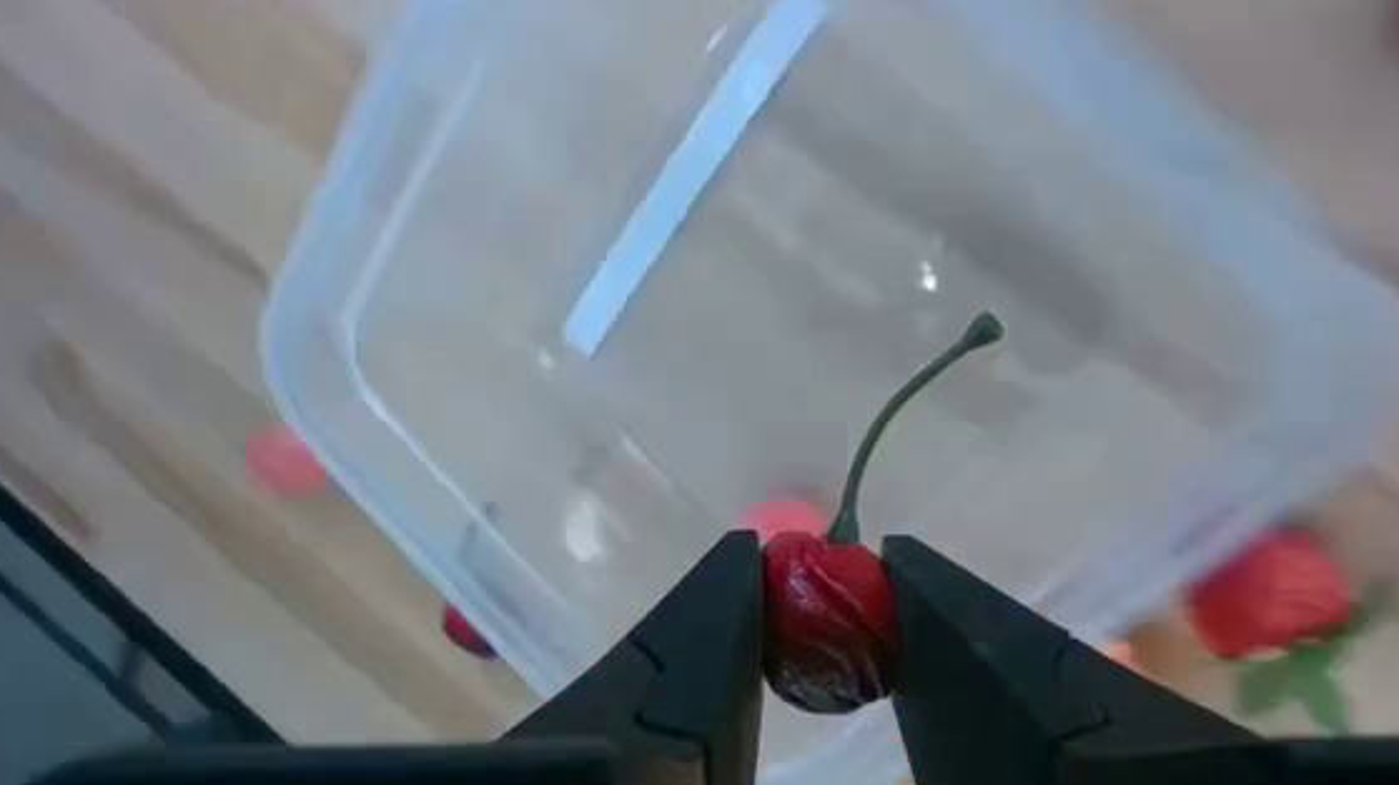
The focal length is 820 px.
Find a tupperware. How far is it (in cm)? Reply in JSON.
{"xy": [818, 307], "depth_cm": 20.8}
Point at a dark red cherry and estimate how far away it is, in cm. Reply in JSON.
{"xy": [828, 623], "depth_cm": 9.4}
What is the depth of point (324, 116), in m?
0.246
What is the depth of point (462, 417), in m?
0.259
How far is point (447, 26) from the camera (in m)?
0.223
